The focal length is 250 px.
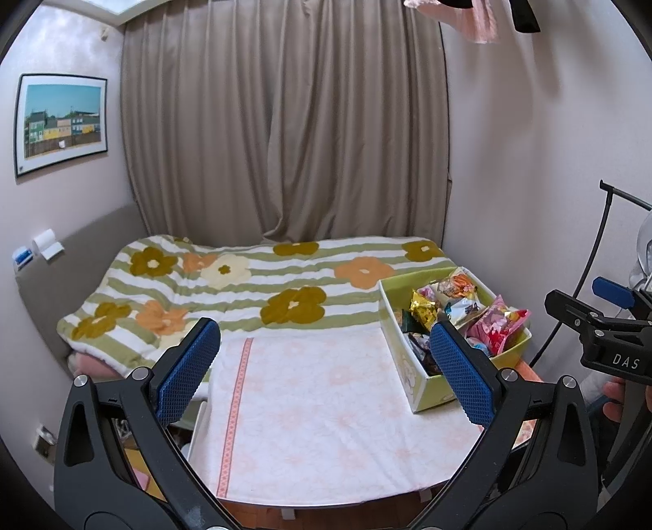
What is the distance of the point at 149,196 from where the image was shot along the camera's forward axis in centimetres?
144.3

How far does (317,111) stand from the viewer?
4.336 ft

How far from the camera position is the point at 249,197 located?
1559 millimetres

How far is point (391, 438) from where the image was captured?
1.105ft

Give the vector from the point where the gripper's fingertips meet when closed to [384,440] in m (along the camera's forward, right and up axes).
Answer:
(0.205, 0.101, -0.297)

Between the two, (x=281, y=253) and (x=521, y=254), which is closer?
(x=521, y=254)

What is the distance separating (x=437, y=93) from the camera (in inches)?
49.31

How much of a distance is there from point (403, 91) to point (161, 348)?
179.9 centimetres

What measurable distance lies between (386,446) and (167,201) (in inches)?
71.24

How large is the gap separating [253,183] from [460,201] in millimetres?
1314

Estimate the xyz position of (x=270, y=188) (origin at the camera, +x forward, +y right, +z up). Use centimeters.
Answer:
(142.5, -33.1, 36.6)

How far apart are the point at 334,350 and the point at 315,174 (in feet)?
3.778

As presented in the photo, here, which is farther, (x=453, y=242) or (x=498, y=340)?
(x=453, y=242)

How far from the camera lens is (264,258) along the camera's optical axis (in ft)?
4.467

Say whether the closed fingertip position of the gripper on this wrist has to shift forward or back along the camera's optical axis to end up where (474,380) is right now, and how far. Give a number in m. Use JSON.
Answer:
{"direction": "back", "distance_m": 0.059}

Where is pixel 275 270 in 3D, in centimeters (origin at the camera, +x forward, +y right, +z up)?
(128.2, -26.4, -10.3)

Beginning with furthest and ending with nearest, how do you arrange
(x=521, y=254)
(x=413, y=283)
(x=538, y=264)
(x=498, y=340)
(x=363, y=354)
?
1. (x=521, y=254)
2. (x=538, y=264)
3. (x=413, y=283)
4. (x=363, y=354)
5. (x=498, y=340)

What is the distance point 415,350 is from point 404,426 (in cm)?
14.9

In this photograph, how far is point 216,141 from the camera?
4.502ft

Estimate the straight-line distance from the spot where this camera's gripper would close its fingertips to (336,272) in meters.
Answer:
1.114

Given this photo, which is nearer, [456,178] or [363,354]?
[363,354]

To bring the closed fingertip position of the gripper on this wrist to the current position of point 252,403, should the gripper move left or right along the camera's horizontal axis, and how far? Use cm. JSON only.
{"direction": "left", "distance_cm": 14.7}

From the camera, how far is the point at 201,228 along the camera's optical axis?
1657mm

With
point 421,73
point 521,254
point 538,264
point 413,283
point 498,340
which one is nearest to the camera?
point 498,340

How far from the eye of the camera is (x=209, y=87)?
1189 mm

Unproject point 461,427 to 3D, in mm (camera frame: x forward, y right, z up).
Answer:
(327, 249, -328)

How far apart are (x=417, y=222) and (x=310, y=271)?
2.896ft
